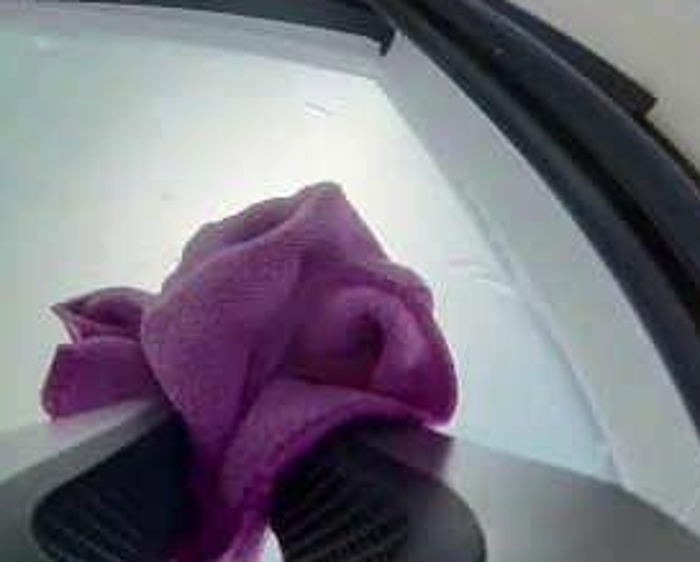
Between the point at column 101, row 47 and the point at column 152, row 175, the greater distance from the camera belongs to the point at column 101, row 47.
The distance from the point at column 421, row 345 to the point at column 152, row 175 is 0.153 m.
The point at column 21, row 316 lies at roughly 0.110 m from the camera.
